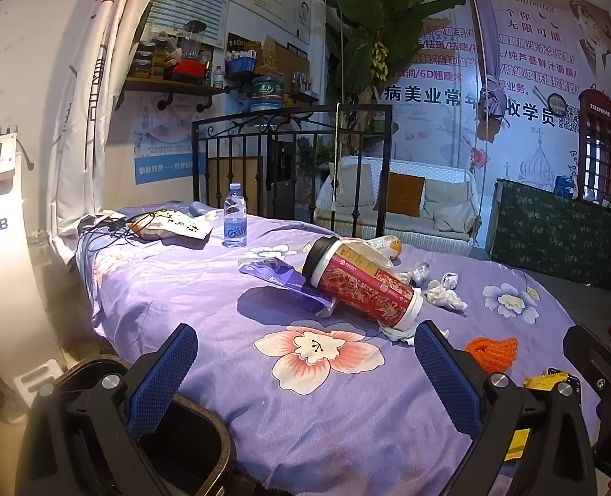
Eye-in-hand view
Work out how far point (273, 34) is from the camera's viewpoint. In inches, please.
73.9 in
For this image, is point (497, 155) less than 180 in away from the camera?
yes
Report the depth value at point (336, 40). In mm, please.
2209 mm
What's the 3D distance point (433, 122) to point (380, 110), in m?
1.731 m
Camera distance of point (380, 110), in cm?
96.8 cm
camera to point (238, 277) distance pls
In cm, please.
54.4 cm
